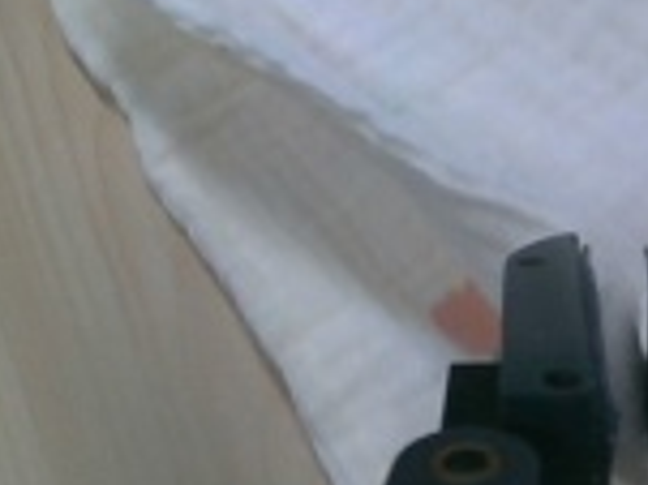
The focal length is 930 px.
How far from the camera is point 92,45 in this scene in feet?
0.71

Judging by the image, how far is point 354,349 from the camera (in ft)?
0.49

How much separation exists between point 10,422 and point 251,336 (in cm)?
4.4

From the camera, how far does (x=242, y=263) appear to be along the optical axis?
0.566 ft

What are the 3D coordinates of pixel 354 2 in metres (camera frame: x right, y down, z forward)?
(0.007, -0.048, 0.190)

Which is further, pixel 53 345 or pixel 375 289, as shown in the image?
pixel 53 345

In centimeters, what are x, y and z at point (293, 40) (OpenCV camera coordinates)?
(-0.5, -3.9, 18.7)

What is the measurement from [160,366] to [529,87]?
0.08 meters

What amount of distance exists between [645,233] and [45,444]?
10.6 centimetres

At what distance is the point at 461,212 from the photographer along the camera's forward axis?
5.27 inches

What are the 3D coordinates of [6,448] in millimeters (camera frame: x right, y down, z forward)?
(-52, 35, 172)

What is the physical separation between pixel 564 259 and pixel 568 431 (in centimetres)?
2.5

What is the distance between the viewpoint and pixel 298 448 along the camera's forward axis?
150mm

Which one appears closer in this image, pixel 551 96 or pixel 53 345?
pixel 551 96

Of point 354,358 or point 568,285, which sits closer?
point 568,285

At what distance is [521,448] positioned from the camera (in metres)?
0.07

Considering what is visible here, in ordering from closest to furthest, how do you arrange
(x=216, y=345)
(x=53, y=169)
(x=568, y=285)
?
(x=568, y=285)
(x=216, y=345)
(x=53, y=169)

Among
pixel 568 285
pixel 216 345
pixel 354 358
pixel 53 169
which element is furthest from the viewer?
pixel 53 169

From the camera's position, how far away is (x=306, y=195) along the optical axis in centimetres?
17.2

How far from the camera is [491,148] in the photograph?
157mm

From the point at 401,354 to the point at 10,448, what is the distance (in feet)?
0.24

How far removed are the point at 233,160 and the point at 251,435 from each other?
5.5 centimetres

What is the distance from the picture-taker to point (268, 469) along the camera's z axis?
5.97 inches
